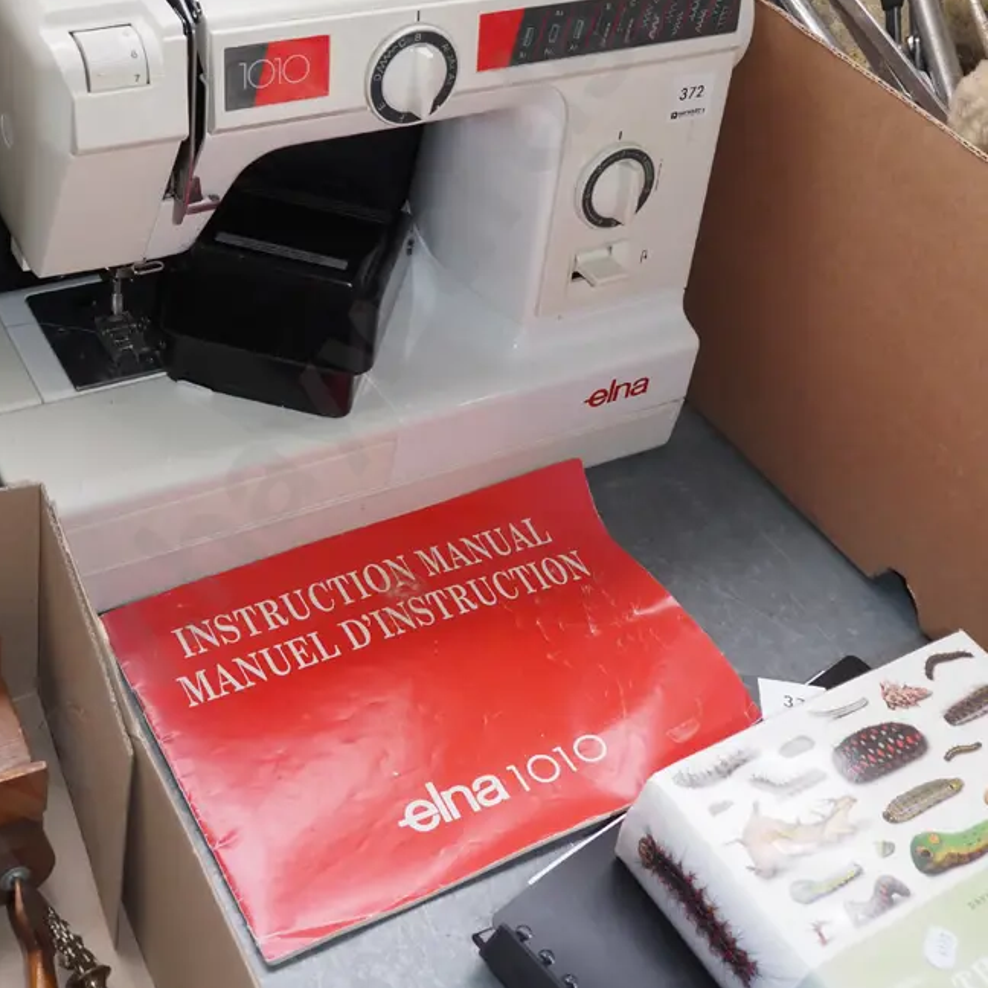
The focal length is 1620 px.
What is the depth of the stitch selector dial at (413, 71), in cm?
72.5
